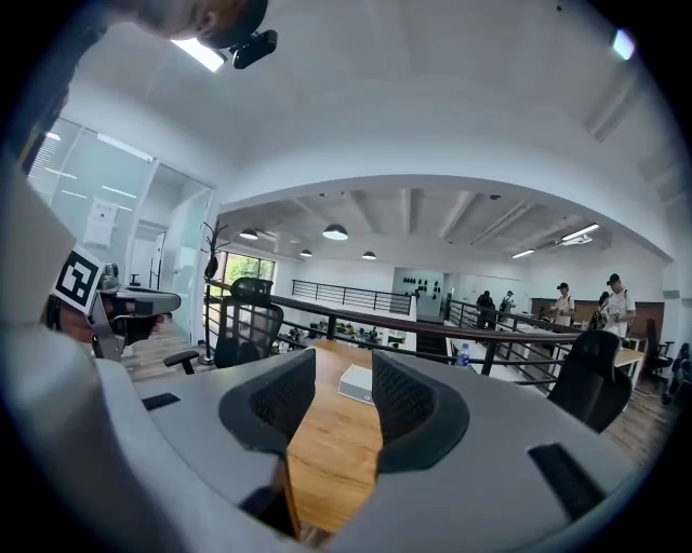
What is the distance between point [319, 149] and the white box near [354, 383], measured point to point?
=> Approximately 6.7 ft
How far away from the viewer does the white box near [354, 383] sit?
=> Approximately 1.9 ft
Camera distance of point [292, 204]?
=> Approximately 15.8 ft
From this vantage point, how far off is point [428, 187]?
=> Approximately 4.1 ft
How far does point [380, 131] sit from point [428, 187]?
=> Approximately 2.5 ft
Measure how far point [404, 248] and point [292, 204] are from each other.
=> Approximately 14.6 ft
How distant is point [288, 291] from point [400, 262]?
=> Approximately 17.7 ft
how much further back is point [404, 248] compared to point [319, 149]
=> Approximately 15.5 ft
